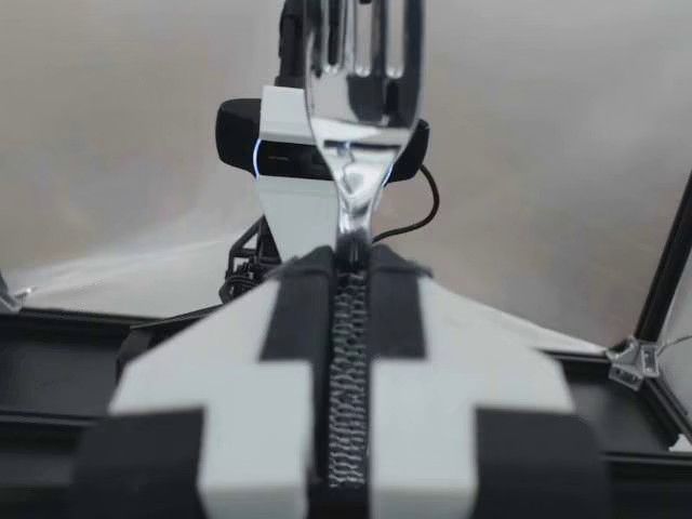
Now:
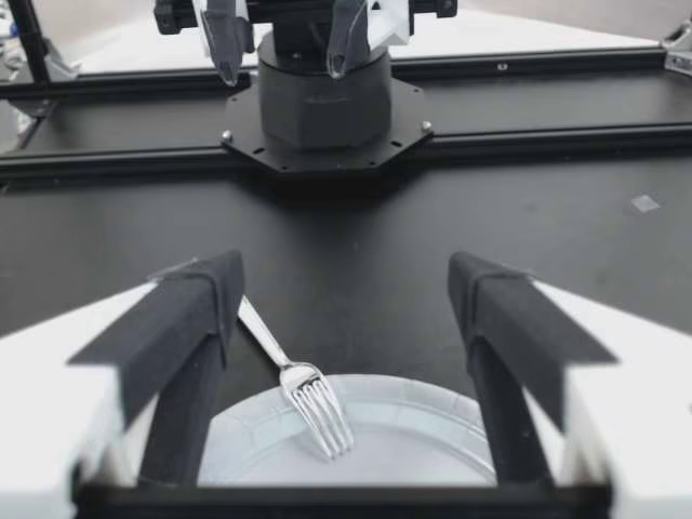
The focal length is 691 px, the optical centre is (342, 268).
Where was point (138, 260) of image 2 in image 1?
out of view
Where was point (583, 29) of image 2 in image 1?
[532, 323]
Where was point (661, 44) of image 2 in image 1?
[605, 354]
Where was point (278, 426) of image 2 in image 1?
out of view
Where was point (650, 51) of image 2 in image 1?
[595, 359]
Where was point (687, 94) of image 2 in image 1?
[630, 412]
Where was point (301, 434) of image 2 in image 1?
out of view
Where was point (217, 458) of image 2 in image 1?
out of view
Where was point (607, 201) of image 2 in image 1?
out of view
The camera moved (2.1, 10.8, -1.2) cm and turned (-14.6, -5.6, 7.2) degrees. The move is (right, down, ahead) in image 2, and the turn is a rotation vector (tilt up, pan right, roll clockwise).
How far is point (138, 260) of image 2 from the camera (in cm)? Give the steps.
Same point in image 1: out of view, so can't triangulate
Estimated depth ≈ 55.5 cm
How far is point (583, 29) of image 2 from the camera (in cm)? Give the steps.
Same point in image 1: (532, 323)
Lens distortion: small
Corrected for the turn = (532, 323) rotated by (14.6, 5.6, -7.2) degrees = (605, 115)
Parallax in y = 115 − 29 = 86 px
Pixels from centre = 115 − 268 = -153 px
Depth = (focal length × move down − pixels from centre × move ahead) ÷ parallax = (691 × 10.8 − (-153) × (-1.2)) ÷ 86 = (7462.8 − 183.6) ÷ 86 = 7279.2 ÷ 86 = 84.6 cm
